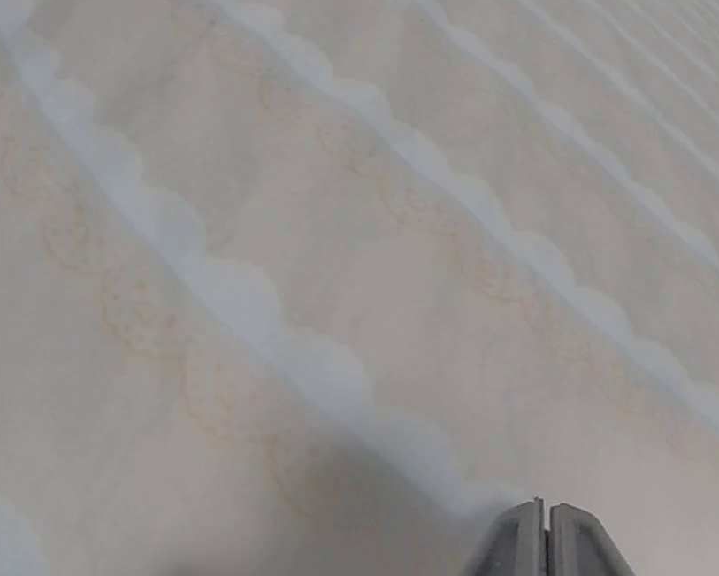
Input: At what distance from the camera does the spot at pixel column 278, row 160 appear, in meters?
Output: 0.143 m, roughly.
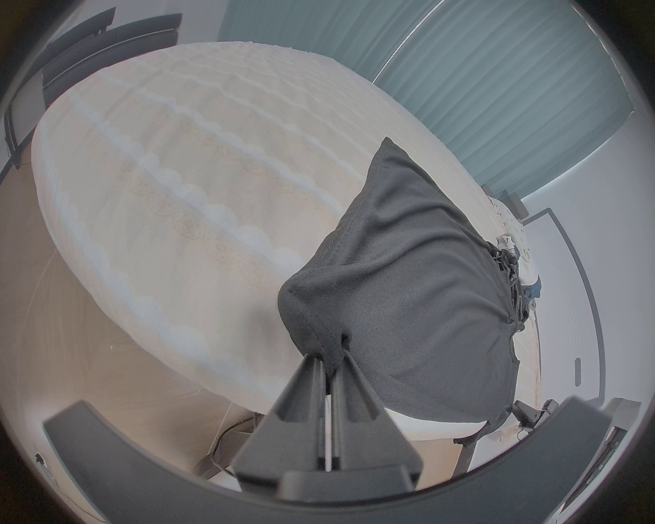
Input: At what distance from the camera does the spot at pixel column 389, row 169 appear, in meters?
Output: 0.246 m, roughly.
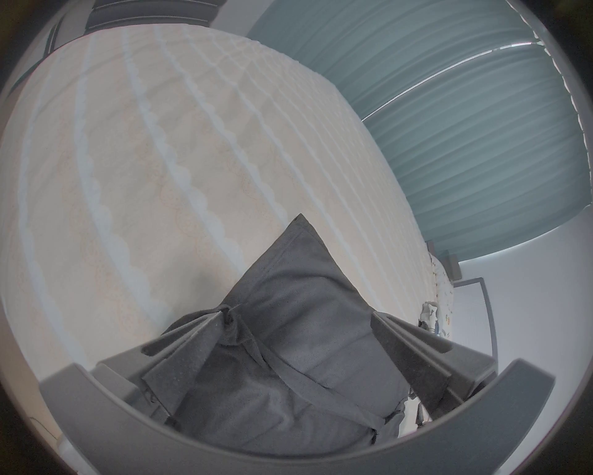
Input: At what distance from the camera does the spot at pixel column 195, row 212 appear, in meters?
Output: 0.126 m, roughly.
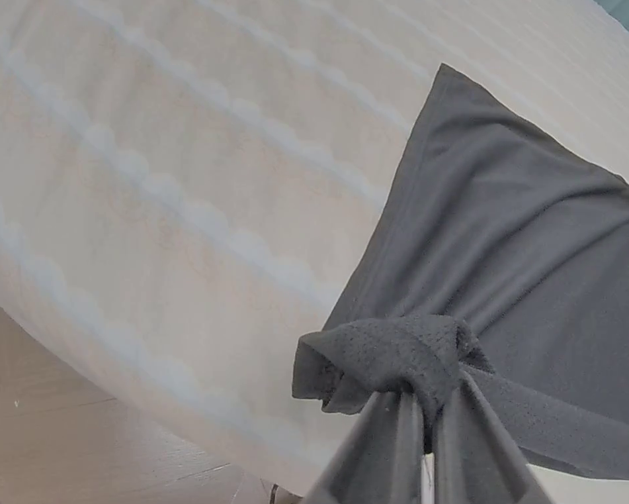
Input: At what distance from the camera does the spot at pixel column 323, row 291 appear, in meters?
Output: 0.195 m, roughly.
